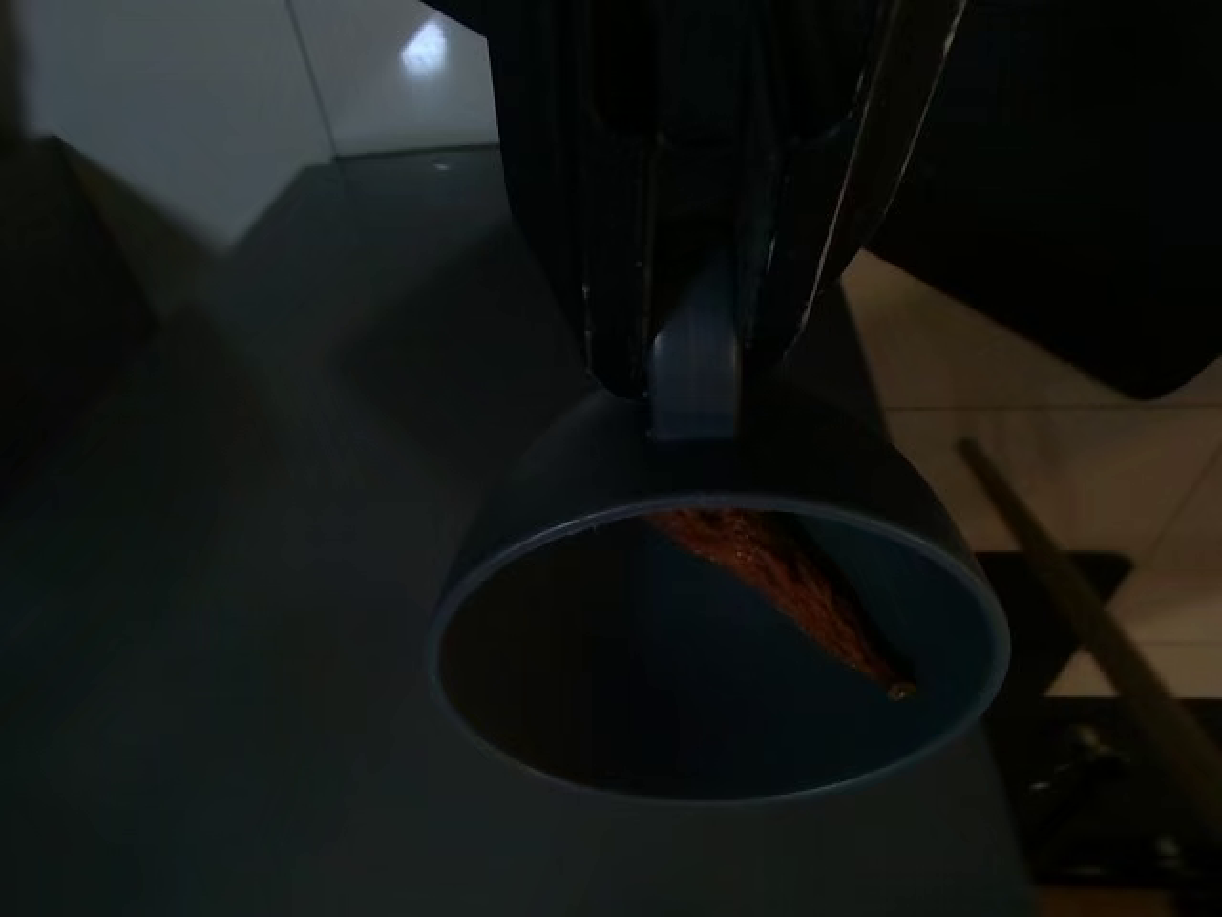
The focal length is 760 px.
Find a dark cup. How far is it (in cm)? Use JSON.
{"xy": [600, 658], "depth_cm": 16.1}
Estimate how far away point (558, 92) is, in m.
0.061
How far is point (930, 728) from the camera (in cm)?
12.6
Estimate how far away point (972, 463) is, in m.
1.041
